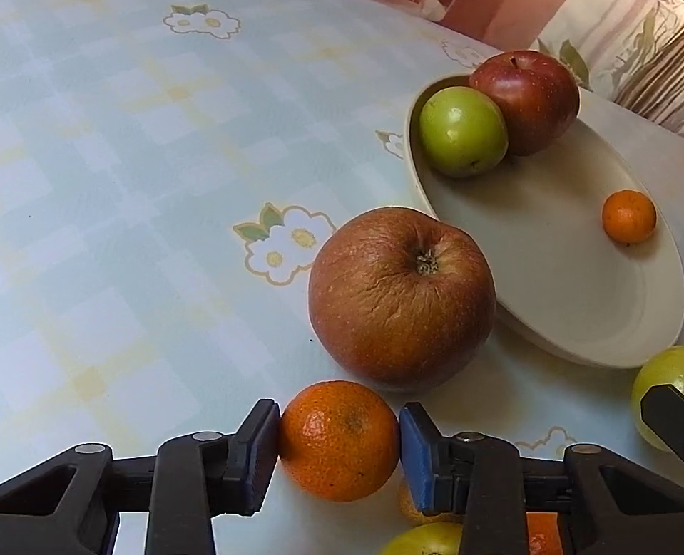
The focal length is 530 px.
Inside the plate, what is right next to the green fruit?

A red apple

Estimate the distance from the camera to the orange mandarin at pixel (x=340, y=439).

13.3 cm

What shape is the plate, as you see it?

The plate looks oval, with a raised rim.

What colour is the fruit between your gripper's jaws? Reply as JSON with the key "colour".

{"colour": "orange"}

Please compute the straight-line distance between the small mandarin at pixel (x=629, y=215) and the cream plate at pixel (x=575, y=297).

7.3 cm

